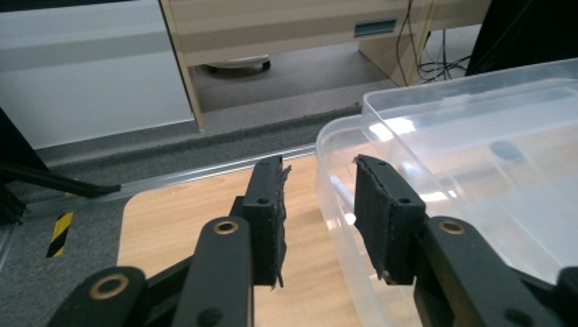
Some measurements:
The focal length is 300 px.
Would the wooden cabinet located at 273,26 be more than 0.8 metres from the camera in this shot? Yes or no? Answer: yes
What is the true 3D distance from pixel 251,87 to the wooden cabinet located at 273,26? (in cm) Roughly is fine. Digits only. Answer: 52
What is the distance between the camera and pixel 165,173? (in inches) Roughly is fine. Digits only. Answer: 50
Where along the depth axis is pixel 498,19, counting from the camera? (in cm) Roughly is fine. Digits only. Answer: 124
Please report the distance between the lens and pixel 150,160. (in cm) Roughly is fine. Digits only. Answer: 132
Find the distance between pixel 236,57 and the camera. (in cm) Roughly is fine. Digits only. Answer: 129
